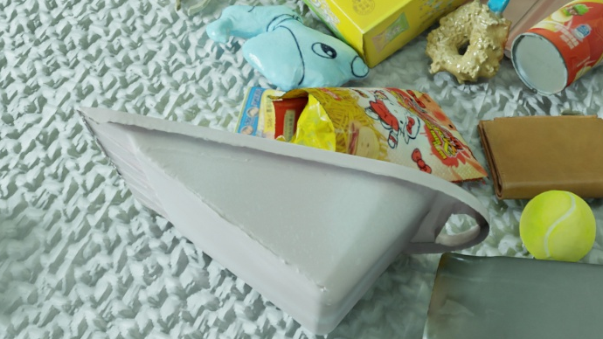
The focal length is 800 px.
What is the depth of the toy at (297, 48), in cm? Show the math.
Edges: (223, 9), (343, 84)
Real size ≈ 14.3 cm
Size in the image = √((343 − 223)² + (84 − 9)²) = 142 px
Depth = focal length × real size / size in the image = 800 × 14.3 / 142 = 80.6 cm
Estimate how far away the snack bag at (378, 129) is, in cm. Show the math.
Edges: (271, 100), (469, 148)
Real size ≈ 18.0 cm
Size in the image = √((469 − 271)² + (148 − 100)²) = 204 px
Depth = focal length × real size / size in the image = 800 × 18.0 / 204 = 70.6 cm
